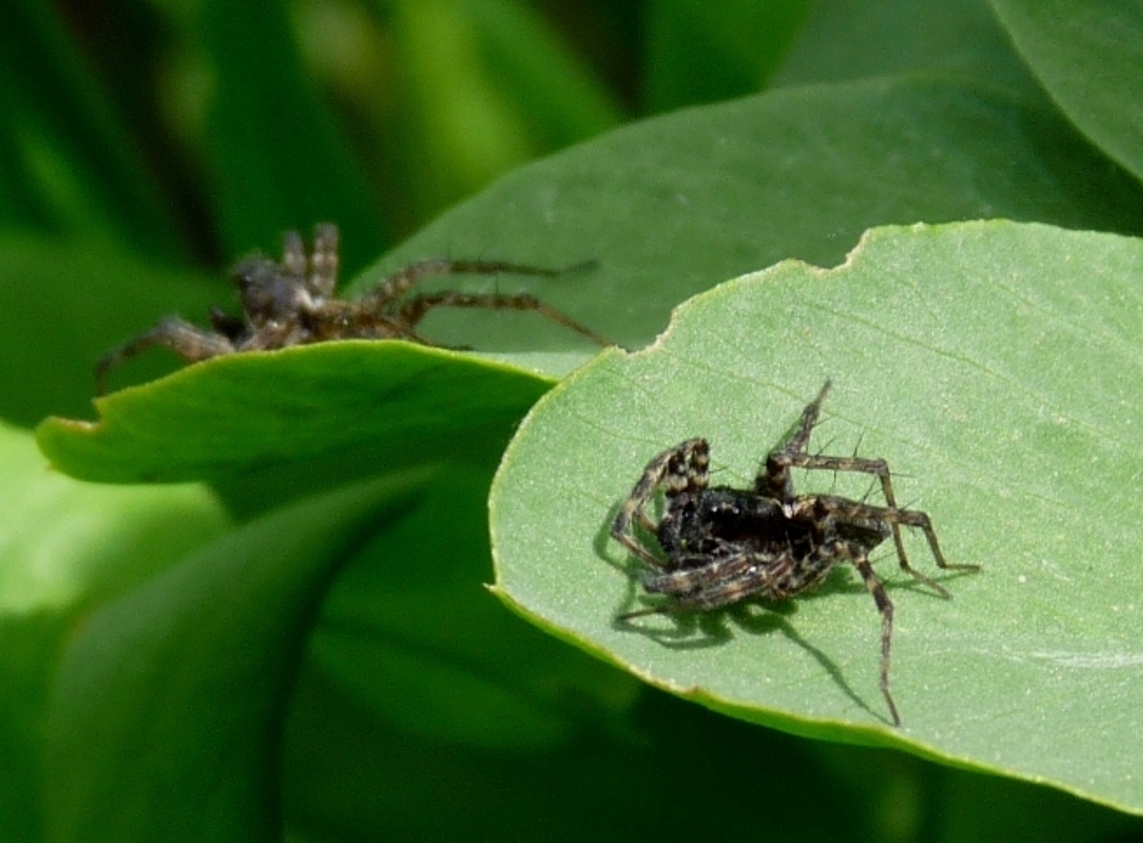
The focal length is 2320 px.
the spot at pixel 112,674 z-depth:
3 inches
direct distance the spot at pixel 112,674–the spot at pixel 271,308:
1 inch
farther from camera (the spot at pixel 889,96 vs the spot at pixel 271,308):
the spot at pixel 271,308
